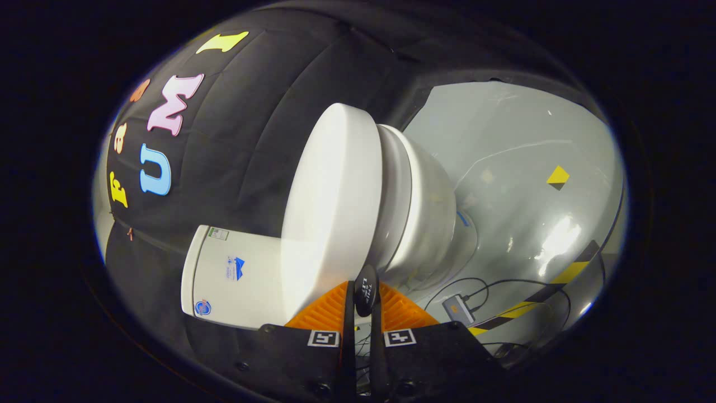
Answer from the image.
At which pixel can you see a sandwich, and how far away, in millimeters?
There isn't a sandwich in this view.
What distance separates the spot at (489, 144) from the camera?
The camera is 377 mm from the spot at (489, 144).
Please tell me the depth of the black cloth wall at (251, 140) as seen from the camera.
678 mm or so.
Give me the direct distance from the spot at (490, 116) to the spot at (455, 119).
It's about 143 mm.
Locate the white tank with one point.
(235, 274)
